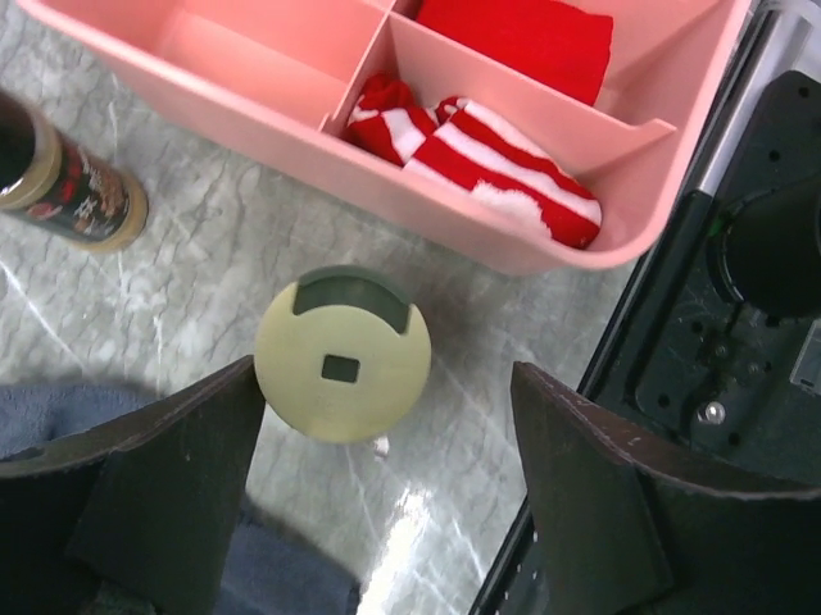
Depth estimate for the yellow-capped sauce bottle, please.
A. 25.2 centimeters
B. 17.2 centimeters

B.

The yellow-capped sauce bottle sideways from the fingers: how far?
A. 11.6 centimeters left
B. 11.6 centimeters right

A.

